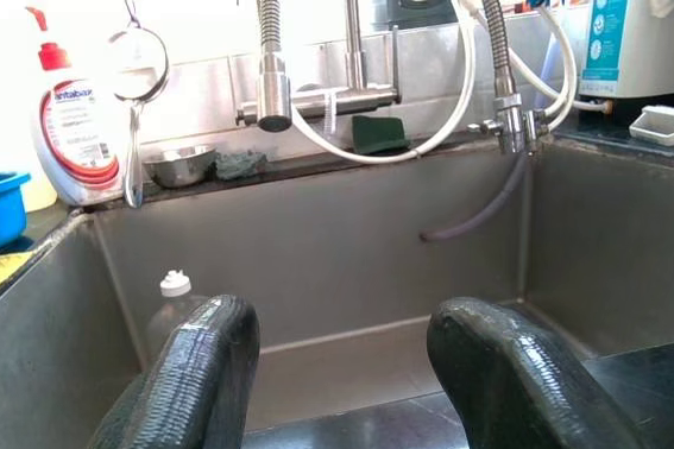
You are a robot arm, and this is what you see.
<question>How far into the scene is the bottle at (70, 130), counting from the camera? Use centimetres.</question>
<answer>It's roughly 47.9 centimetres from the lens.</answer>
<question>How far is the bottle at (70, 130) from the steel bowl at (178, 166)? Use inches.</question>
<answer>Roughly 4.3 inches in a straight line.</answer>
